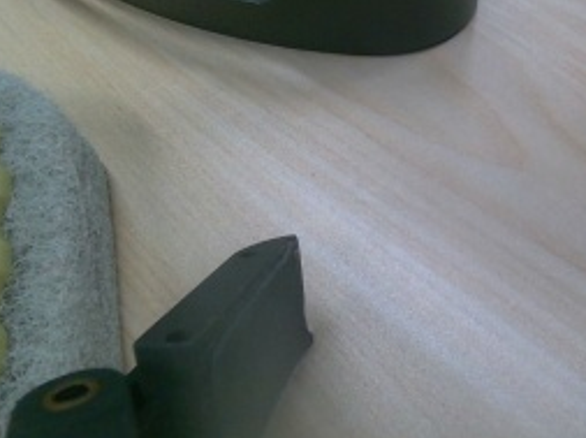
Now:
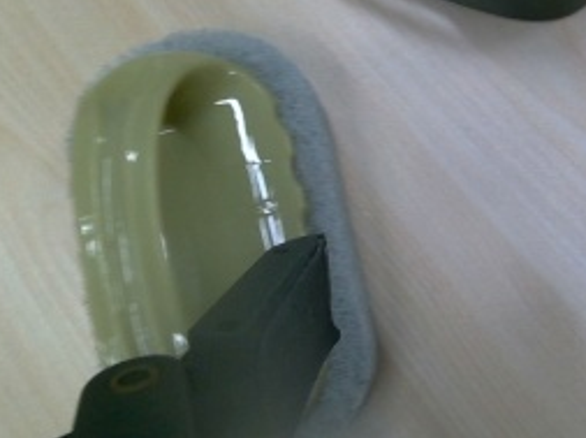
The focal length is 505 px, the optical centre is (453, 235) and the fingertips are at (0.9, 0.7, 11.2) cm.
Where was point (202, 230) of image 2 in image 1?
out of view
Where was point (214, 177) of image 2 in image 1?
out of view
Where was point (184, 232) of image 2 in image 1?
out of view
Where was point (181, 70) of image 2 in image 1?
out of view
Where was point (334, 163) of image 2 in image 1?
[97, 225]
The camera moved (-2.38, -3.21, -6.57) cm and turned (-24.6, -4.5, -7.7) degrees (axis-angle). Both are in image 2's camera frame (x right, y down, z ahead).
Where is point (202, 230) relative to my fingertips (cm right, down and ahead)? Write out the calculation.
Same point in image 1: out of view, so can't triangulate
Depth by eye: about 13.2 cm
Right of the camera = (x - centre x) * depth / focal length = (202 - 453) * 13.2 / 505 = -6.6 cm
Down from the camera = (y - centre y) * depth / focal length = (230 - 235) * 13.2 / 505 = -0.1 cm
Offset = (right, down, depth) - fingertips = (-6.6, -0.1, 13.2) - (0.9, 0.7, 11.2) = (-7.5, -0.8, 2.0) cm
Between the fingers? no
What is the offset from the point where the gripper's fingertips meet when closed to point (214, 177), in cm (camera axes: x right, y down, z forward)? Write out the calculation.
Same point in image 1: out of view, so can't triangulate
Depth by eye: about 14.1 cm
Right of the camera = (x - centre x) * depth / focal length = (214 - 453) * 14.1 / 505 = -6.7 cm
Down from the camera = (y - centre y) * depth / focal length = (177 - 235) * 14.1 / 505 = -1.6 cm
Offset = (right, down, depth) - fingertips = (-6.7, -1.6, 14.1) - (0.9, 0.7, 11.2) = (-7.6, -2.3, 2.9) cm
Between the fingers? no
